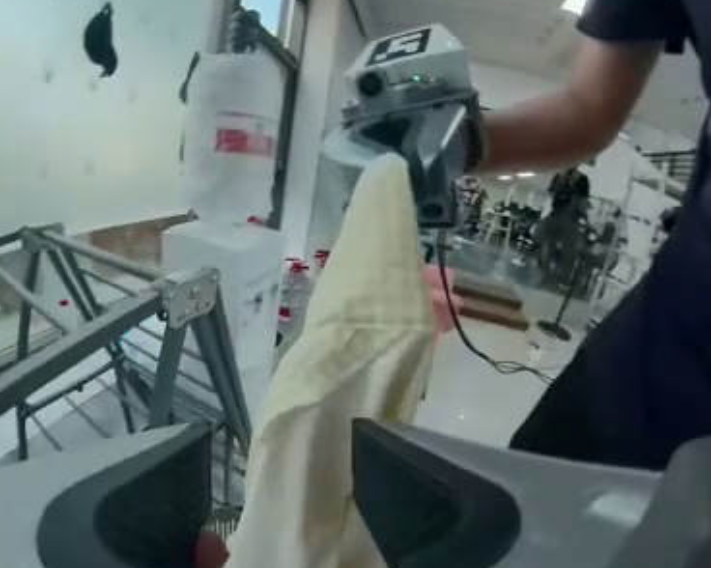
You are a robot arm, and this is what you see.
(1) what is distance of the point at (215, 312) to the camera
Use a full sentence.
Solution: The point at (215, 312) is at a depth of 352 mm.
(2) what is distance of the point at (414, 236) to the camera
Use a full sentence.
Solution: The point at (414, 236) is at a depth of 125 mm.
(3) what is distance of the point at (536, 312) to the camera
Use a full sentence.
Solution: The point at (536, 312) is at a depth of 3599 mm.
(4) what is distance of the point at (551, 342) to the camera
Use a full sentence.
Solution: The point at (551, 342) is at a depth of 2976 mm.
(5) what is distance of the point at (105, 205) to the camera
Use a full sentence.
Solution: The point at (105, 205) is at a depth of 818 mm.
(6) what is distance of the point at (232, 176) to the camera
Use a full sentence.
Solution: The point at (232, 176) is at a depth of 671 mm.
